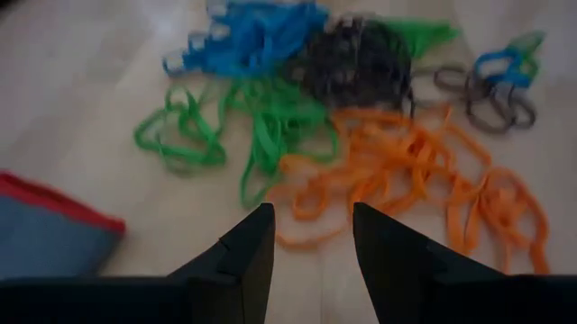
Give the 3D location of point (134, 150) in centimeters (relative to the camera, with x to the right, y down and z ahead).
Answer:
(-10.4, -0.9, 19.4)

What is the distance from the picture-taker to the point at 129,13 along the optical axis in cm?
29.9

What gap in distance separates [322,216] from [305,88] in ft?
0.349

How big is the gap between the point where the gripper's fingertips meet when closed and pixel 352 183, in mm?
71

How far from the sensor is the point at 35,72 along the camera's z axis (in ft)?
0.792

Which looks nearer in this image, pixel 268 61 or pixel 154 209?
pixel 154 209

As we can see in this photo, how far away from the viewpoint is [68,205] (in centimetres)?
14.9

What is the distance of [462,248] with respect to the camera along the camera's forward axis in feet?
0.506

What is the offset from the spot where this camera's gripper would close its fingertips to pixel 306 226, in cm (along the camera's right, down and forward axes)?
(-0.1, 1.6, 5.4)

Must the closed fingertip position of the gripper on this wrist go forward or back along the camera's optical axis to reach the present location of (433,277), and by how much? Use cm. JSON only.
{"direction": "back", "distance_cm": 5.1}

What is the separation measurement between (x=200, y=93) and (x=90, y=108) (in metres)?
0.082

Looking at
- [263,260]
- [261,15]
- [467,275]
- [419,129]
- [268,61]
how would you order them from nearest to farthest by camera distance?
[467,275] < [263,260] < [419,129] < [268,61] < [261,15]

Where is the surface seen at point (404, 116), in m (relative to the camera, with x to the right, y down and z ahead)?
(0.084, -0.035, 0.214)

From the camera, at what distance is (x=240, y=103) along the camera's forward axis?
0.217 m

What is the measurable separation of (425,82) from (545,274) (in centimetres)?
15.6

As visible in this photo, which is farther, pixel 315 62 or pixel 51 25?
pixel 51 25

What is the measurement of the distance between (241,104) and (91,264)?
0.442 feet

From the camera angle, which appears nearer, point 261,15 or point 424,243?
point 424,243

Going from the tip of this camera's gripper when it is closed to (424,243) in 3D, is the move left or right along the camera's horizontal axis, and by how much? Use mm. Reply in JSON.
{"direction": "right", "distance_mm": 23}

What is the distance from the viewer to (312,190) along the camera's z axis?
6.98 inches

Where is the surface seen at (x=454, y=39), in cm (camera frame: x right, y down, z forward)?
(15.8, -12.1, 27.8)

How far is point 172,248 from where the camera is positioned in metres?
0.156

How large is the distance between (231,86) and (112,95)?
9.3 cm

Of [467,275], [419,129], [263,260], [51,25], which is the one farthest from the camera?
[51,25]

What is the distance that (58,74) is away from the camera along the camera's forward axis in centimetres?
24.0

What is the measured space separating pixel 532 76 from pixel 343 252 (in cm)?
23.2

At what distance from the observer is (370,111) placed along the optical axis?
21.4 centimetres
